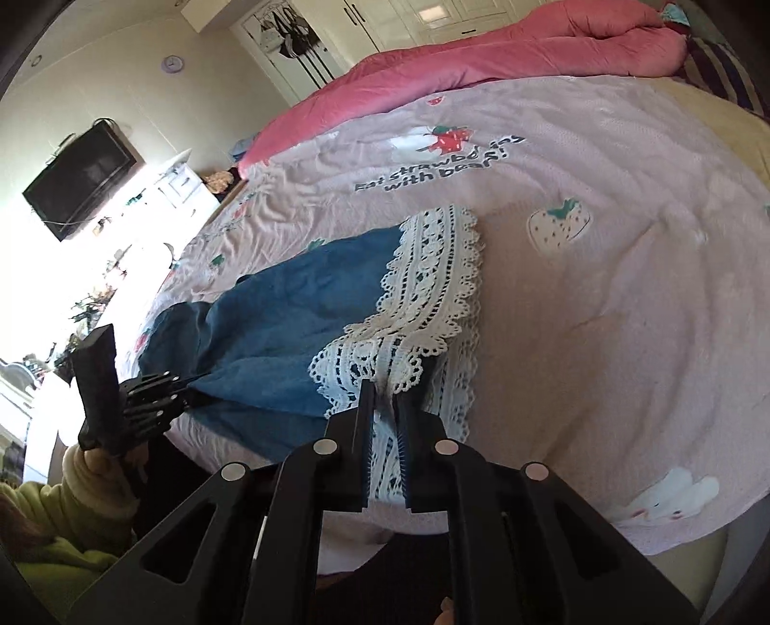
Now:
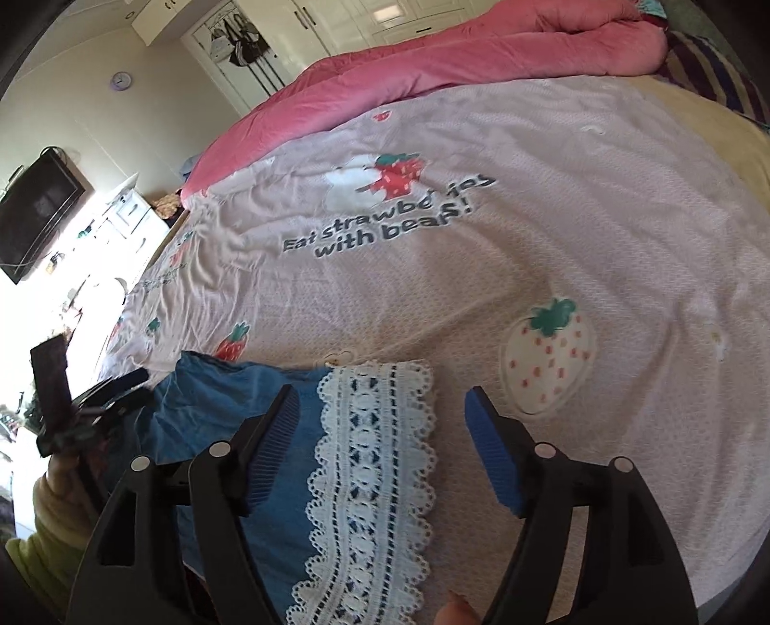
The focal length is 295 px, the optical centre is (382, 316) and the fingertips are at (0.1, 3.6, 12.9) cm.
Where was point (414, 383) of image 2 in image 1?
[468, 222]
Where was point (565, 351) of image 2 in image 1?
[572, 224]
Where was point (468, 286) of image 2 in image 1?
[504, 195]
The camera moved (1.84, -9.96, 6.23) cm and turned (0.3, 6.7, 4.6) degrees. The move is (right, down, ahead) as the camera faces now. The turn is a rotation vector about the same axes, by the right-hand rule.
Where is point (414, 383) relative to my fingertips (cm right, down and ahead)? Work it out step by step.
In image 1: (468, 222)
Lens distortion: small
Corrected for the turn = (468, 222) rotated by (-0.3, -6.7, -4.6) degrees = (424, 221)
Disparity in y = 221 - 383 = -162 px
Pixels from centre = 221 - 316 = -95 px
Depth = (focal length * move down - pixels from centre * move ahead) / disparity = (295 * (-9.96) - (-95) * 6.23) / (-162) = (-2938.2 - (-591.85)) / (-162) = -2346.35 / (-162) = 14.5 cm
Right of the camera = (x - centre x) * depth / focal length = (414 - 382) * 14.5 / 295 = 1.6 cm
Down from the camera = (y - centre y) * depth / focal length = (383 - 316) * 14.5 / 295 = 3.3 cm
From the fingertips = (right, down, depth) - fingertips = (1.6, 3.3, 14.5) - (0.1, 3.6, 12.9) = (1.5, -0.3, 1.6) cm
Between the fingers? no
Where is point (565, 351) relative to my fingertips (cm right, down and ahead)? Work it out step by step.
In image 1: (572, 224)
Lens distortion: too large to triangulate
Depth ≈ 13.7 cm
Right of the camera ≈ 9.9 cm
Down from the camera ≈ 1.9 cm
From the fingertips = (right, down, depth) - fingertips = (9.9, 1.9, 13.7) - (0.1, 3.6, 12.9) = (9.8, -1.7, 0.8) cm
Between the fingers? no
